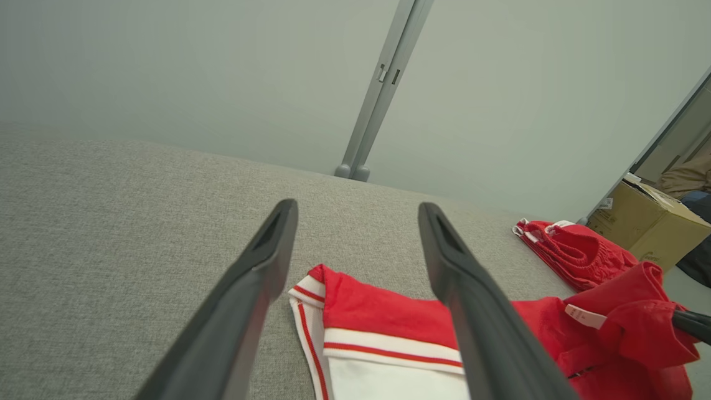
What's the camera depth reading for the cardboard box at pixel (648, 227)? Answer: 38.9 inches.
is the spot at pixel (83, 326) behind the spot at pixel (499, 189) depth-wise Answer: No.
What's the as-the-crow-flies distance from the spot at pixel (63, 101) to the spot at pixel (499, 189)? Answer: 40.9 inches.
Depth of the spot at pixel (597, 215) from the viewer? Answer: 44.7 inches.
From the camera's point of view, which is nearer: the spot at pixel (63, 101) or the spot at pixel (318, 387)? Answer: The spot at pixel (318, 387).
Camera distance of the spot at pixel (203, 317)? Answer: 2.6 inches.
What's the camera's distance to the spot at pixel (427, 386)? Answer: 8.1 inches.
